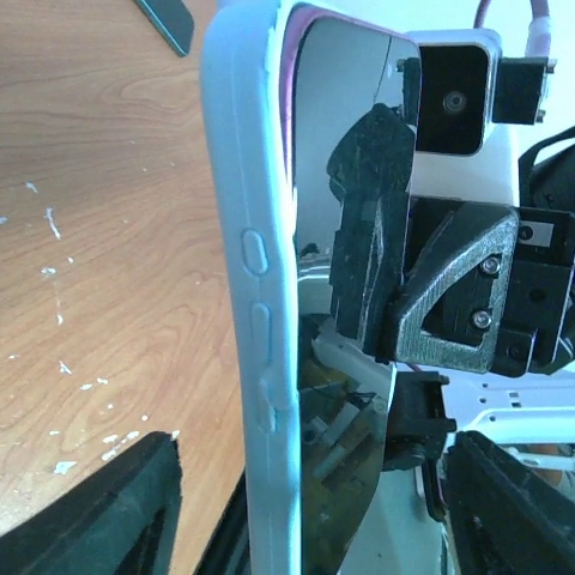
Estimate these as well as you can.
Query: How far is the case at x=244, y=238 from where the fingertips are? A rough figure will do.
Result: Approximately 2 in.
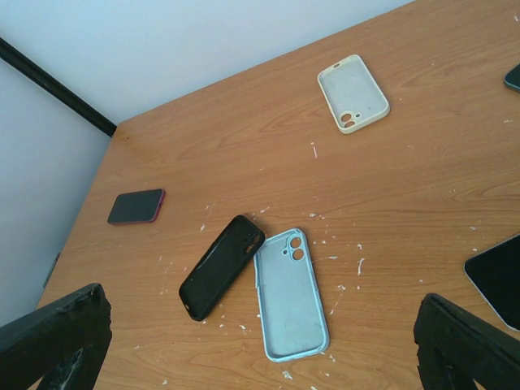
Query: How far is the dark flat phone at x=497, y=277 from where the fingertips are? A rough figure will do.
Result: Approximately 11 in.
